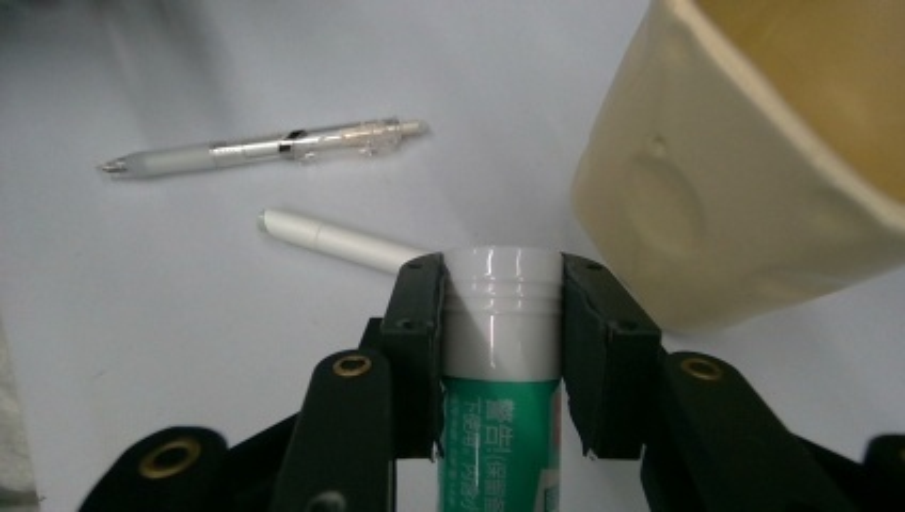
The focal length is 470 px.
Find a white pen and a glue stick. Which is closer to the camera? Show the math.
White pen: pixel (372, 137), depth ≈ 21.3 cm
Glue stick: pixel (500, 306), depth ≈ 7.3 cm
Comparison: 7.3 < 21.3
Answer: glue stick
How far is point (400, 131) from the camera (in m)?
0.21
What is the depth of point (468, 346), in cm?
7.3
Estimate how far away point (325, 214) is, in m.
0.20
